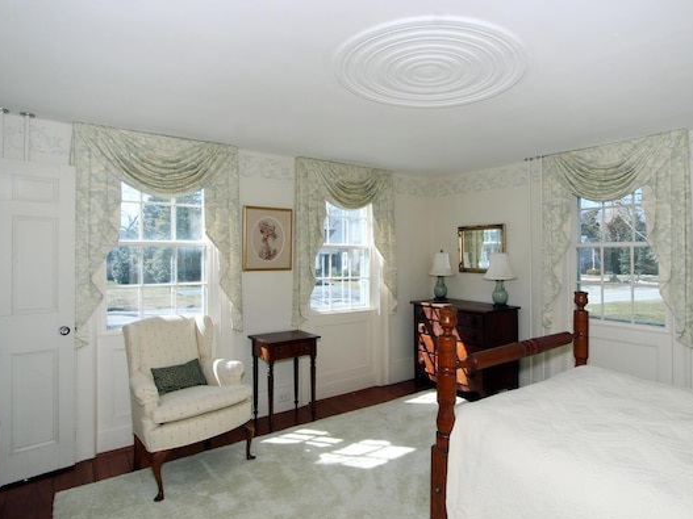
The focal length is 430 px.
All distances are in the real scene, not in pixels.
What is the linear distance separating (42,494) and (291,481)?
159cm

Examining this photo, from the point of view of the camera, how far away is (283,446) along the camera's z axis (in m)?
3.41

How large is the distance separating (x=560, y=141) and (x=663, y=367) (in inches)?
82.2

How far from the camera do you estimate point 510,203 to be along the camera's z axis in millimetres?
4576

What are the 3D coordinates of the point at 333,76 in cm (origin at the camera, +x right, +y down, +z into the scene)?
(-7, -100, 238)

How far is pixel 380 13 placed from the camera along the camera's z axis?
175 cm

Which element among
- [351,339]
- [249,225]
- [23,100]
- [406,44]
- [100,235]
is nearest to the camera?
[406,44]

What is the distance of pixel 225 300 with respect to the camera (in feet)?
13.0

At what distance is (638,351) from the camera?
3.66 meters

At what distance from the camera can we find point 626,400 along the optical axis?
2.19 meters

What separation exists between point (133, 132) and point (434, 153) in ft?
8.51

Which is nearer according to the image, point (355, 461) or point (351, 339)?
point (355, 461)

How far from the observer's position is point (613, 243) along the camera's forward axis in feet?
12.7

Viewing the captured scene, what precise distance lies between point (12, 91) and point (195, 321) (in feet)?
6.30

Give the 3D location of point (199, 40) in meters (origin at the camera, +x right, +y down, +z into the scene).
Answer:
(-0.67, -1.00, 2.00)

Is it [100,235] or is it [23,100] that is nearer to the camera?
[23,100]

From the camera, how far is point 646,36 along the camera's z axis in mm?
1876

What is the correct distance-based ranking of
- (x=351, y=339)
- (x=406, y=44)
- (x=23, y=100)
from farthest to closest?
(x=351, y=339) → (x=23, y=100) → (x=406, y=44)

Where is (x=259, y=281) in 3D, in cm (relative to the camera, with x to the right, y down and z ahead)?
(-83, 22, 419)

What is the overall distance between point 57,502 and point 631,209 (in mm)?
4842

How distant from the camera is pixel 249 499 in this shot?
2.67 m

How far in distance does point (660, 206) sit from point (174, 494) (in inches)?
164

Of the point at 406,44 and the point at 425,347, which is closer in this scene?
the point at 406,44
